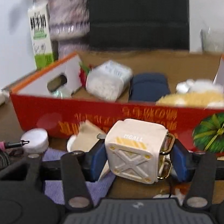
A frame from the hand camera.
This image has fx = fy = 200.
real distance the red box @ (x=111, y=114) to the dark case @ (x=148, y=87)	12.4 cm.
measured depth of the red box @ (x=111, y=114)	21.7 cm.
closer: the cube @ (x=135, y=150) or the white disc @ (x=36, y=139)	The cube.
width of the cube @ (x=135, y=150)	3.3 cm.
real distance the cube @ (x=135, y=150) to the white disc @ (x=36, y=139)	18.5 cm.
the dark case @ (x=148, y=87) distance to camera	32.8 cm.
